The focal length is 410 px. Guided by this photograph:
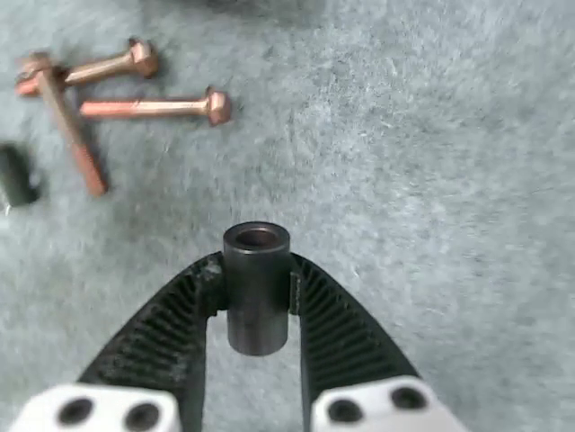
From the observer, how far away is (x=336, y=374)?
86 millimetres

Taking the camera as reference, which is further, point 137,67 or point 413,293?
point 413,293

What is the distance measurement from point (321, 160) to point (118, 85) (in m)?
0.108

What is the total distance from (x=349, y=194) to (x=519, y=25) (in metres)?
0.115

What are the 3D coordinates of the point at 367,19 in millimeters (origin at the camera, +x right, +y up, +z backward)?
(41, 91, -196)

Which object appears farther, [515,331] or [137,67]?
[515,331]

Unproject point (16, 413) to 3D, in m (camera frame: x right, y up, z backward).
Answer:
(-0.167, -0.128, -0.255)

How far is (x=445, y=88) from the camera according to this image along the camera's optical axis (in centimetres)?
20.5

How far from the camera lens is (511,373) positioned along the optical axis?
250 mm

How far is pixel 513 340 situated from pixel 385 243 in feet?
0.333

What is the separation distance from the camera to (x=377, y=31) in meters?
0.198

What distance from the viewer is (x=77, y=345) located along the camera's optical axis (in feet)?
0.790

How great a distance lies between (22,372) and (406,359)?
25.1cm

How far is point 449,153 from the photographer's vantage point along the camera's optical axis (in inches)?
8.42

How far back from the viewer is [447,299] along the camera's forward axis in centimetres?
23.5

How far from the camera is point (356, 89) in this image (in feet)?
0.671

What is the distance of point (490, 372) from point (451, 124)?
0.152m

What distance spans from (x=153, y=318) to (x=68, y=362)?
18.5cm

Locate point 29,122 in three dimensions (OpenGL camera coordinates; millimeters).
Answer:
(-128, 44, -207)

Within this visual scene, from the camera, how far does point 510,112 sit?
209 mm
